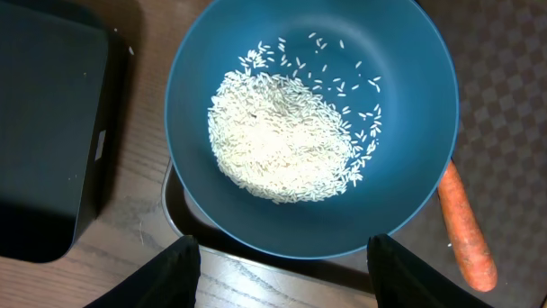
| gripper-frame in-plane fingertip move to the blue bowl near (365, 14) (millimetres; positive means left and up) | [-60, 65] |
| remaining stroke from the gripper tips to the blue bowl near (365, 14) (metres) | 0.165 |
